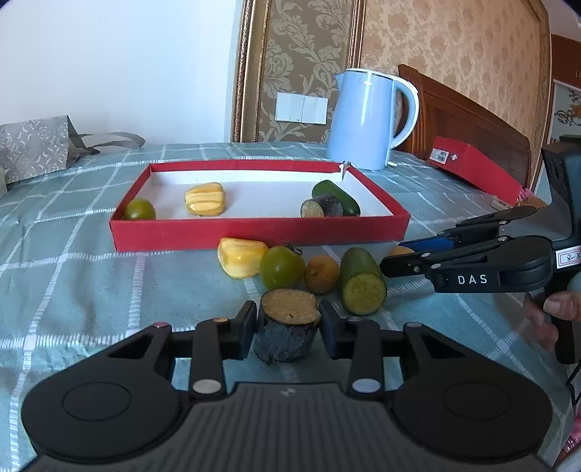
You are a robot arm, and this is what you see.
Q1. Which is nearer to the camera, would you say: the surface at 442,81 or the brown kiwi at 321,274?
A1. The brown kiwi at 321,274.

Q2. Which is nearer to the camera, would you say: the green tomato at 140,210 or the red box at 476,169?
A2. The green tomato.

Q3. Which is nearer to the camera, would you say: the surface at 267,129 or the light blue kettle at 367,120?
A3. The light blue kettle at 367,120.

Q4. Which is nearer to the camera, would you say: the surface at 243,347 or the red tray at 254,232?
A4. The surface at 243,347.

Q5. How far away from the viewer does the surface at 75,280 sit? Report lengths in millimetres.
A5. 179 mm.

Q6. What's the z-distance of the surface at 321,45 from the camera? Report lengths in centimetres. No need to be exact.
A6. 68 cm.

